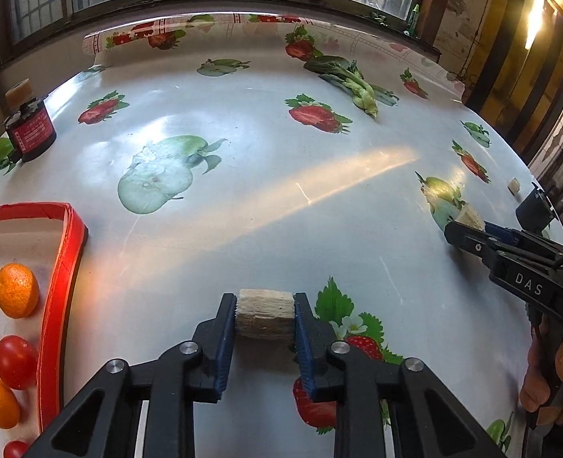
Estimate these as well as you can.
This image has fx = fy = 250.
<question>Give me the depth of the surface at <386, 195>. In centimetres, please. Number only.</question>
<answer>20.0</answer>
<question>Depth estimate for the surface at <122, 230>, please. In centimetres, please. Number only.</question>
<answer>14.0</answer>
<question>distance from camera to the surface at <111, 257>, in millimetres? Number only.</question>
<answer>128</answer>
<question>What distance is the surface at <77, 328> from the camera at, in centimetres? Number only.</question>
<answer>9.8</answer>
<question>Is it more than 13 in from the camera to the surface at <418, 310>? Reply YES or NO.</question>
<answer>NO</answer>
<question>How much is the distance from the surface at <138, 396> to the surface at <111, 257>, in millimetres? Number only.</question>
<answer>99</answer>
